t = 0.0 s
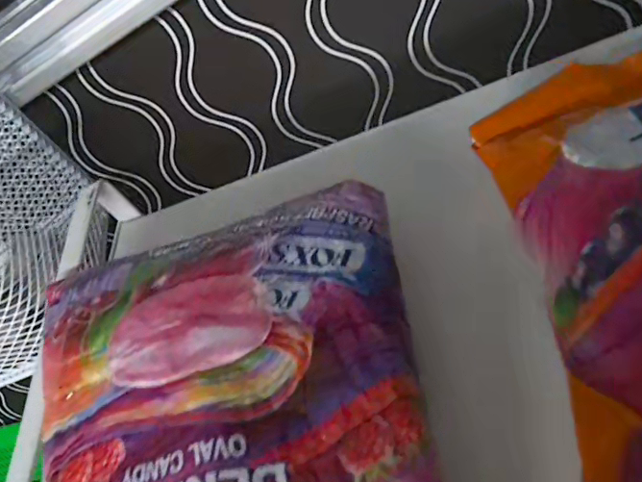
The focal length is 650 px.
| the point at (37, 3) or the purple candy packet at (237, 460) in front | The purple candy packet at (237, 460). |
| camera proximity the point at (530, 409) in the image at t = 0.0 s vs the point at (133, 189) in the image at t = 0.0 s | The point at (530, 409) in the image at t = 0.0 s. |
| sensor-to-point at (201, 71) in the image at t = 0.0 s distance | 36 centimetres. |
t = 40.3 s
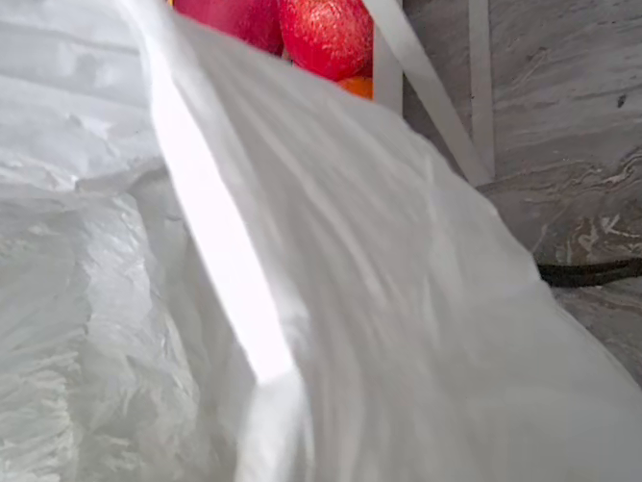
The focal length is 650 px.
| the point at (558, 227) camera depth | 35 centimetres. |
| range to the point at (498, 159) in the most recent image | 38 centimetres. |
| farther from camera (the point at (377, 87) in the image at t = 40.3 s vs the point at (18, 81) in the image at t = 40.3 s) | The point at (377, 87) in the image at t = 40.3 s. |
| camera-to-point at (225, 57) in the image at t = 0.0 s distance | 36 centimetres. |
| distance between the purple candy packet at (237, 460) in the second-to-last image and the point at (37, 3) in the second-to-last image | 23 centimetres. |
